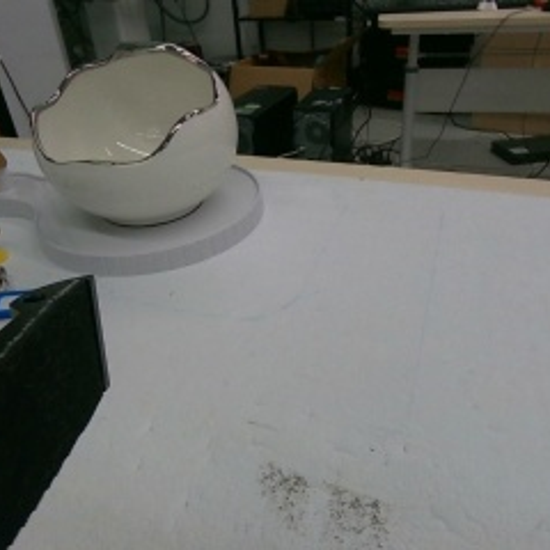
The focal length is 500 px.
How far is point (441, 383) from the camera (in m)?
0.227
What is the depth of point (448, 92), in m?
1.700
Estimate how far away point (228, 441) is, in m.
0.207
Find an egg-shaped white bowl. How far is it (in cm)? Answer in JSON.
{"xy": [136, 131], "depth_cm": 38.1}
